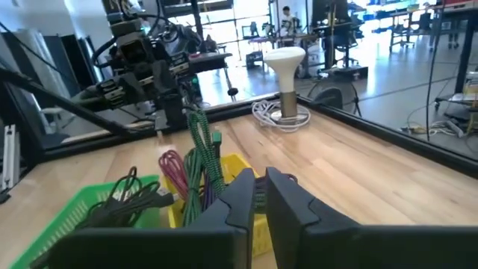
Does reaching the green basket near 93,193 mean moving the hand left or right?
Left.

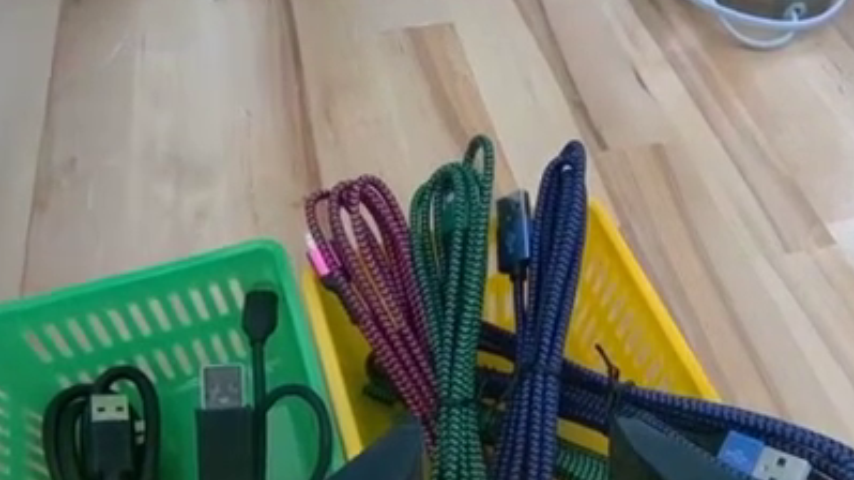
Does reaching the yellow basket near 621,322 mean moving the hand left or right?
Right.

